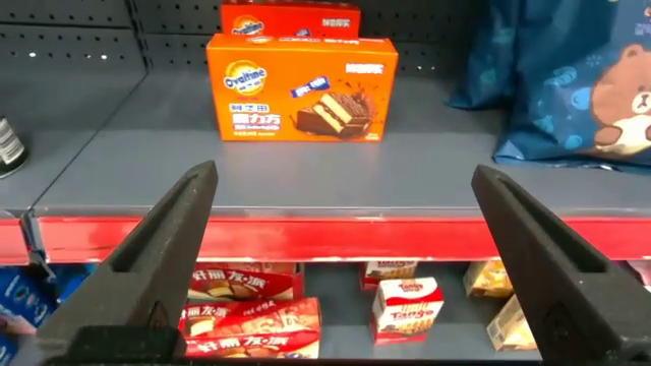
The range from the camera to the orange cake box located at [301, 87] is 32 cm.
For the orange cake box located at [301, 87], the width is 10 cm.
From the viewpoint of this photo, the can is 31 cm away.
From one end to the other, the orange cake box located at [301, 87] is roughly 17 cm.
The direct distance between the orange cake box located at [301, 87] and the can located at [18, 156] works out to 27 cm.
